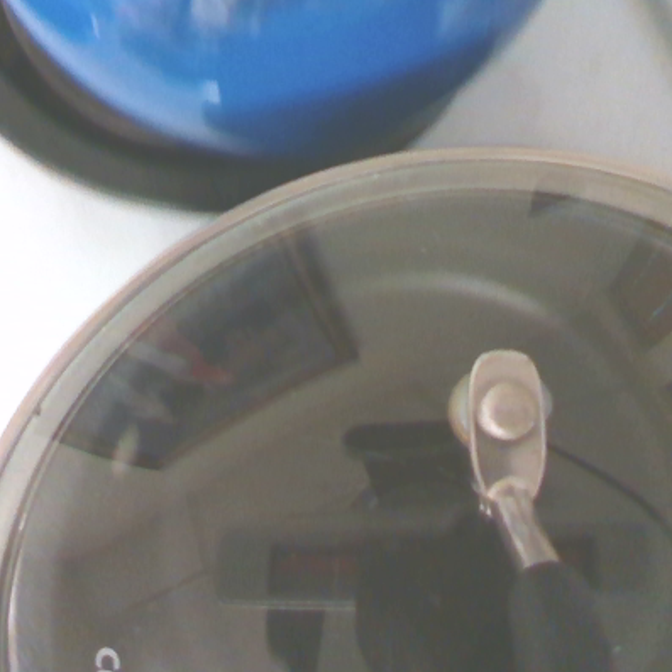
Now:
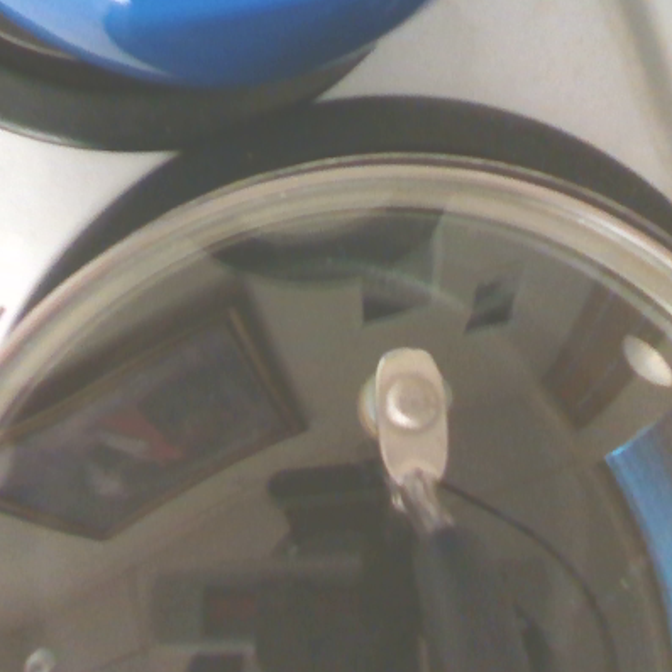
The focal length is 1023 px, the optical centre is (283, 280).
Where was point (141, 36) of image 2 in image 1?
[233, 121]
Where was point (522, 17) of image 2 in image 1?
[580, 74]
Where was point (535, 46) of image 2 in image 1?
[595, 98]
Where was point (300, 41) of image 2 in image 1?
[368, 116]
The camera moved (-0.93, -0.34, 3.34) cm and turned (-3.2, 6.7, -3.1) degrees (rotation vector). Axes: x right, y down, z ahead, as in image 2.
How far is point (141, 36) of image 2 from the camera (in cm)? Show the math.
In image 1: (233, 121)
Lens distortion: small
Corrected for the turn = (233, 121) rotated by (3.2, -6.7, 3.1) degrees = (121, 54)
Parallax in x = 121 - 141 = -20 px
Pixels from centre = 121 - 283 = -162 px
Depth = (focal length * move right - pixels from centre * move ahead) / parallax = (1023 * (-0.93) - (-162) * 3.34) / (-20) = (-951.39 - (-541.08)) / (-20) = -410.31 / (-20) = 20.5 cm
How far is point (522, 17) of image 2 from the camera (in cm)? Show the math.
In image 1: (580, 74)
Lens distortion: small
Corrected for the turn = (580, 74) rotated by (3.2, -6.7, 3.1) degrees = (469, 33)
Parallax in x = 469 - 522 = -53 px
Pixels from centre = 469 - 283 = 186 px
Depth = (focal length * move right - pixels from centre * move ahead) / parallax = (1023 * (-0.93) - 186 * 3.34) / (-53) = (-951.39 - 621.24) / (-53) = -1572.63 / (-53) = 29.7 cm
